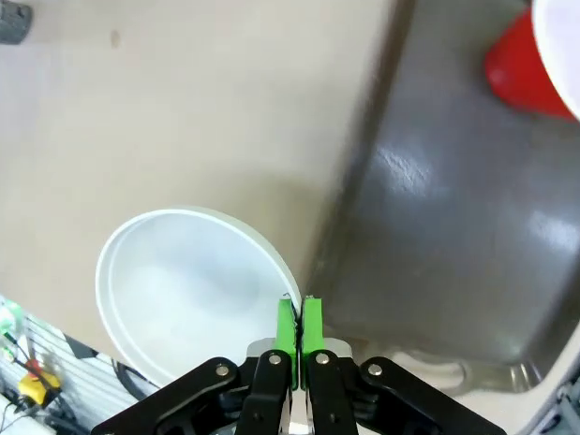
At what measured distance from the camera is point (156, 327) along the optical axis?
18.3 cm

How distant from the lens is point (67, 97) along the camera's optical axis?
278mm

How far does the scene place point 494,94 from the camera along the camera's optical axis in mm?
228

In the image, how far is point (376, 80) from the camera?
24.2 centimetres

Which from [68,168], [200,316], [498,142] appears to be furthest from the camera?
[68,168]

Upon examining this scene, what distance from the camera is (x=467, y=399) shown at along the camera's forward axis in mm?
307

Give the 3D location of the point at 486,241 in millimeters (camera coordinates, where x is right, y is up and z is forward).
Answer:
(170, -20, 260)

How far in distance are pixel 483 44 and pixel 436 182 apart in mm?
125

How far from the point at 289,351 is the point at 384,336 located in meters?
0.22

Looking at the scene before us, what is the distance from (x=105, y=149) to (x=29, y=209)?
0.472 ft

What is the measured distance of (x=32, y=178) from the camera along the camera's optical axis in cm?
30.6

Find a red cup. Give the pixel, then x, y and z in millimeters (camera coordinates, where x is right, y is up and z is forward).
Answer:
(520, 71), at (138, 89, 158)

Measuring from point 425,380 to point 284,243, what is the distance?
7.80 inches

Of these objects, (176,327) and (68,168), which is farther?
(68,168)

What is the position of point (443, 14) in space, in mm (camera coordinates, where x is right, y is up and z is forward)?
(122, 163, 218)

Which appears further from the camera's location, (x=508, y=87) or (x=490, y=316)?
(x=490, y=316)

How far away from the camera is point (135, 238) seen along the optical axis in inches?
6.57

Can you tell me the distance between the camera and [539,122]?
227 millimetres
